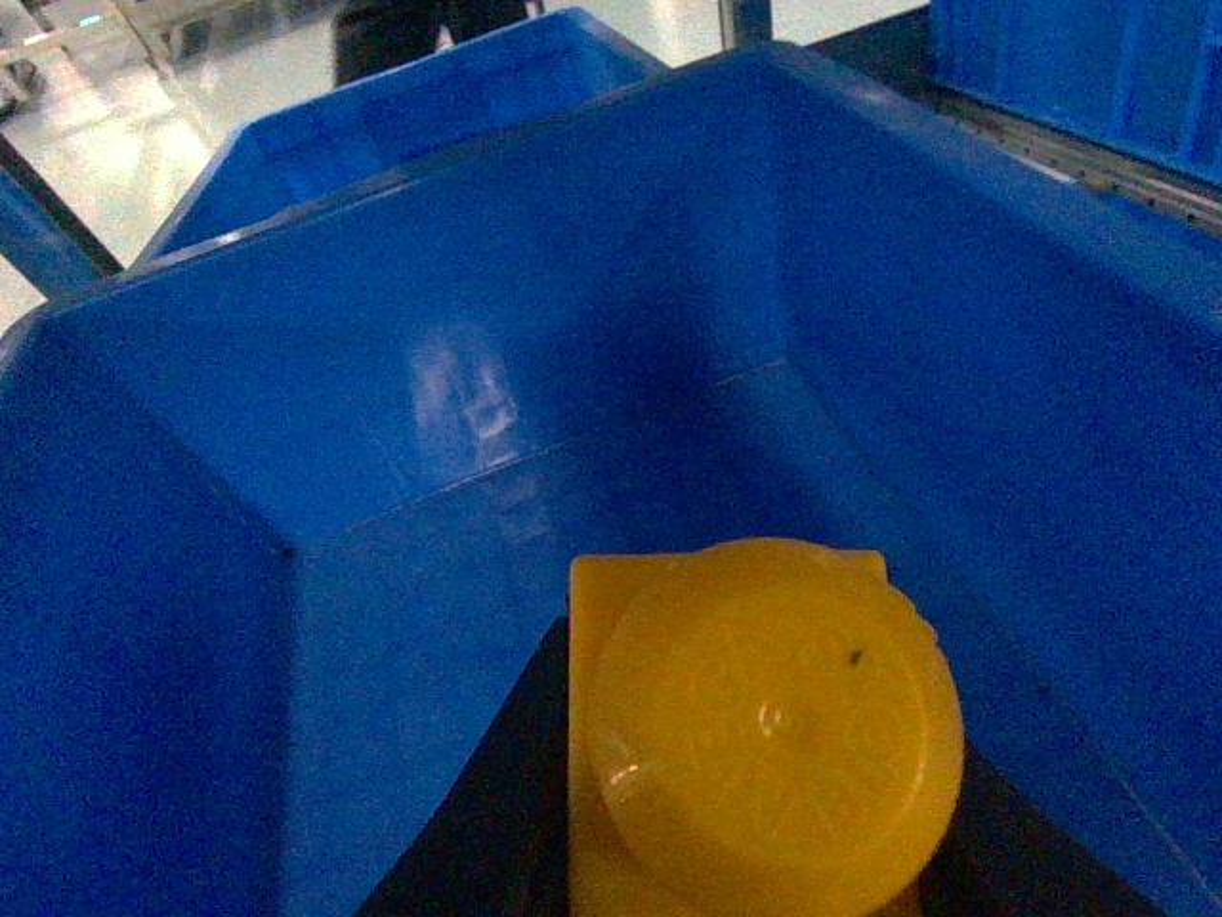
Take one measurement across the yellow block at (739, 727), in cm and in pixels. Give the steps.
Real span ≈ 3.4 cm
Edges: (571, 727), (961, 727)
Apparent span = 961 − 571 = 390 px
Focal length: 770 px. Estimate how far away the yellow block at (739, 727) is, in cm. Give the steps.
Distance = focal length × real span ÷ apparent span = 770 × 3.4 ÷ 390 = 6.7 cm
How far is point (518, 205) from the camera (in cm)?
34.3
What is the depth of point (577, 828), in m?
0.07
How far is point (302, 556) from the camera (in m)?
0.43
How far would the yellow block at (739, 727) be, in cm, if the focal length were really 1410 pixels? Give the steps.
Distance = focal length × real span ÷ apparent span = 1410 × 3.4 ÷ 390 = 12.3 cm
